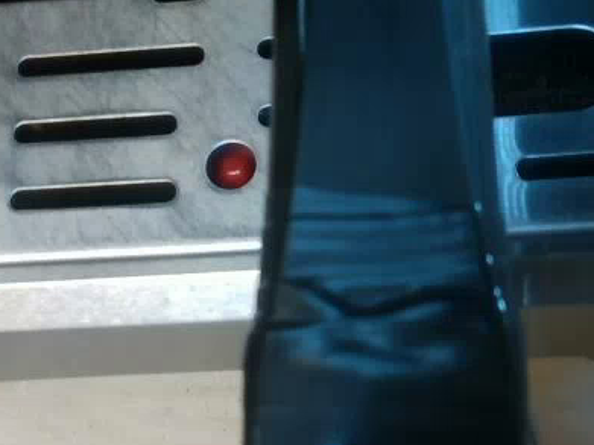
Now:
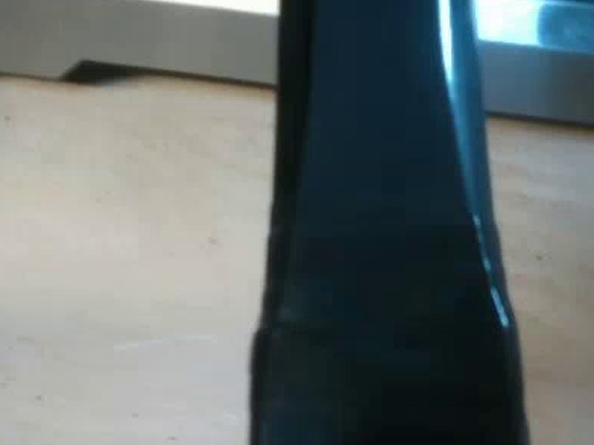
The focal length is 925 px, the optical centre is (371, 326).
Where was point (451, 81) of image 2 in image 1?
moved
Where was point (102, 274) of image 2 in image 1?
out of view
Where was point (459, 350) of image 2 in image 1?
moved
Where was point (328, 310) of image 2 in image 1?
moved
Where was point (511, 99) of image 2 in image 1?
hidden
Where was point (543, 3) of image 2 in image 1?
hidden
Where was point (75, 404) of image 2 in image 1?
out of view
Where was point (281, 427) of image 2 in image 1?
on the gripper
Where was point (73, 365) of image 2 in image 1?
out of view
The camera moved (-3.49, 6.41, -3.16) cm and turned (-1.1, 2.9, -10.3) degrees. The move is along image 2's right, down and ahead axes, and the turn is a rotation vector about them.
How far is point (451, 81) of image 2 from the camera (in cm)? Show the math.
In image 1: it moved, so can't triangulate
Estimated depth ≈ 9.6 cm
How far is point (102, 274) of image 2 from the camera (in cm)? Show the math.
In image 1: out of view, so can't triangulate
Estimated depth ≈ 27.7 cm
